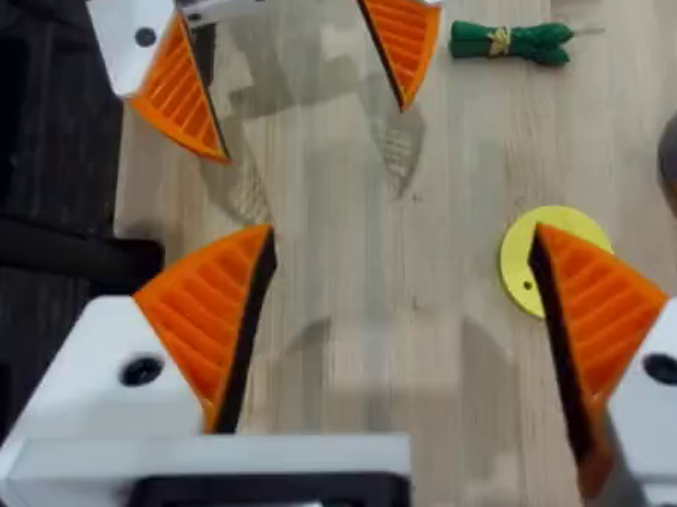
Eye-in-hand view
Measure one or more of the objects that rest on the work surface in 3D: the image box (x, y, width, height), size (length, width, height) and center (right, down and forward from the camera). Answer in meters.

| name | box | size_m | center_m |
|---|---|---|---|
| green bundled cord | [450, 21, 125, 45] | [0.100, 0.030, 0.027] | [0.143, -0.177, 0.444] |

